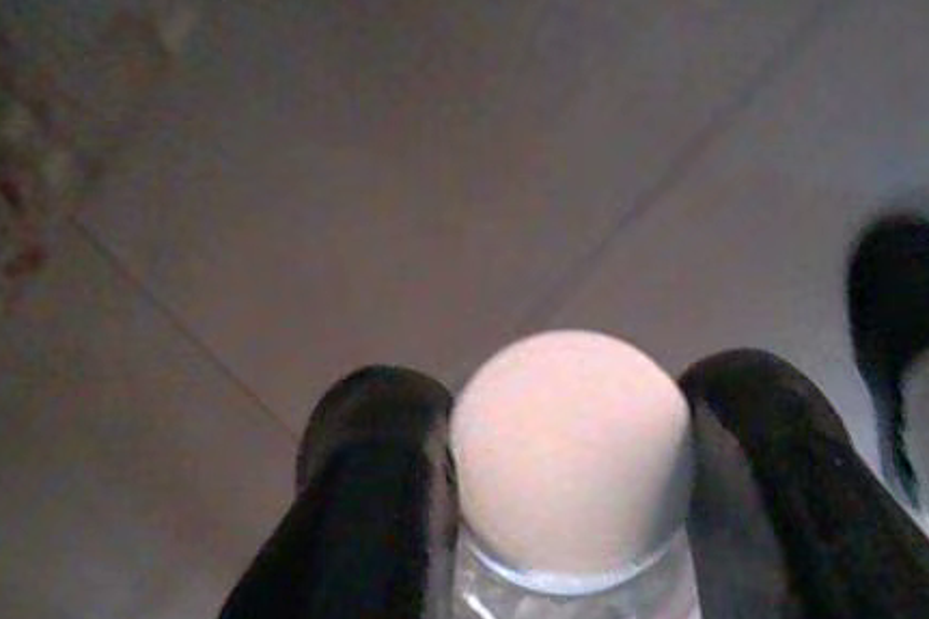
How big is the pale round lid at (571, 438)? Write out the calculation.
Actual size ≈ 2.5 cm
Opposite edges: (571, 331), (571, 574)
Apparent size = 574 - 331 = 243 px
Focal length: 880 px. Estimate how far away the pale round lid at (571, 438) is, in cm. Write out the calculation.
Distance = focal length · actual size / apparent size = 880 · 2.5 / 243 = 9.1 cm
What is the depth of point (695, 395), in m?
0.095
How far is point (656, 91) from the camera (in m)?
0.595
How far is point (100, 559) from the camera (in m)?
0.869
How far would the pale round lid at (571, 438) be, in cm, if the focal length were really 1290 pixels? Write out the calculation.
Distance = focal length · actual size / apparent size = 1290 · 2.5 / 243 = 13.3 cm
